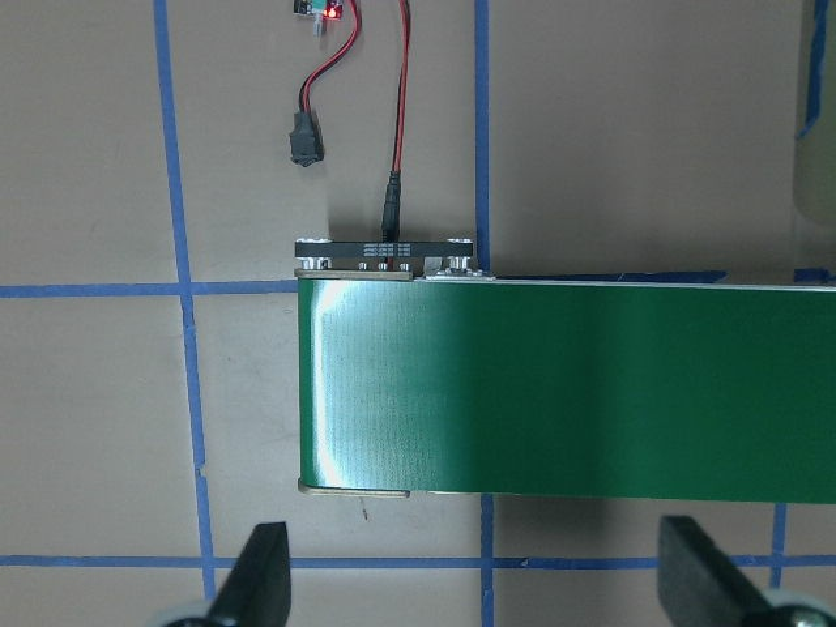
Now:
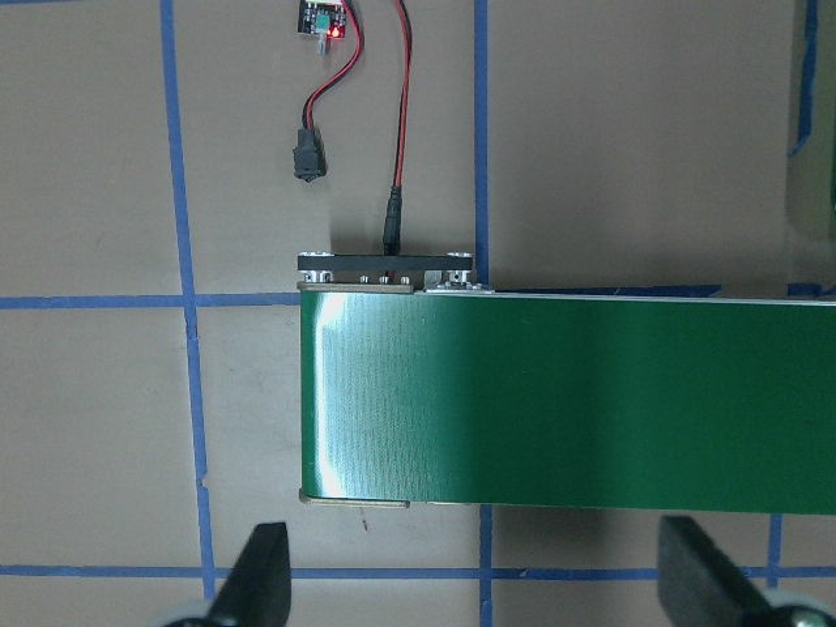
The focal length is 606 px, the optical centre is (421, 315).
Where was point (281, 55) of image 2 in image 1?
[277, 37]
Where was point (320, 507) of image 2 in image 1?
[320, 497]
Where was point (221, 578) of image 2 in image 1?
[220, 568]
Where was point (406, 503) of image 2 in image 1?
[407, 493]
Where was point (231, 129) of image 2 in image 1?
[227, 113]
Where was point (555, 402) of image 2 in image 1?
[557, 391]
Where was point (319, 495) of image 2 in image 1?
[318, 485]
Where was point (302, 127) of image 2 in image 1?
[298, 110]
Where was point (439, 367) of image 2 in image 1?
[439, 355]
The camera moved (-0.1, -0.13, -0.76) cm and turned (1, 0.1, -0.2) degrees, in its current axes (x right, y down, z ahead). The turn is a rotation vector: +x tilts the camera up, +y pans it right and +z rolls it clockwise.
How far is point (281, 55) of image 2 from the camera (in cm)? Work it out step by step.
Same point in image 1: (277, 37)
Lens distortion: small
Without the rotation = (277, 37) rotated by (-1, -0.1, 0.2) degrees = (278, 49)
Shift in y = 49 − 55 = -6 px, too small to triangulate
Estimated depth ≈ 46.7 cm
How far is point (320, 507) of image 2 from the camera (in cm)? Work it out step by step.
Same point in image 1: (320, 497)
Lens distortion: small
Without the rotation = (320, 497) rotated by (-1, -0.1, 0.2) degrees = (318, 508)
Shift in x = 318 − 320 = -2 px, too small to triangulate
Estimated depth ≈ 51.7 cm
